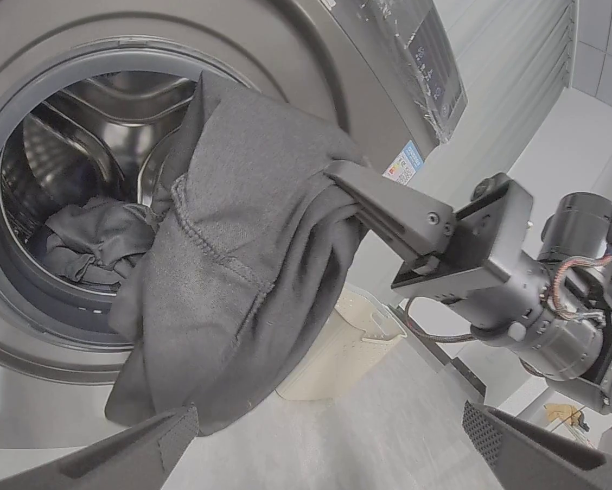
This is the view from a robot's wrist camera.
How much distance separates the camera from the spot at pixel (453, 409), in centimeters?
149.6
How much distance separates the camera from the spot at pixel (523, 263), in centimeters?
12.6
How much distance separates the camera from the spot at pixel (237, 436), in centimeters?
59.8
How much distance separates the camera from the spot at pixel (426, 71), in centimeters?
28.8
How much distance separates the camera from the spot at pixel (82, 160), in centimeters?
40.2
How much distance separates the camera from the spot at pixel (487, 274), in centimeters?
10.4
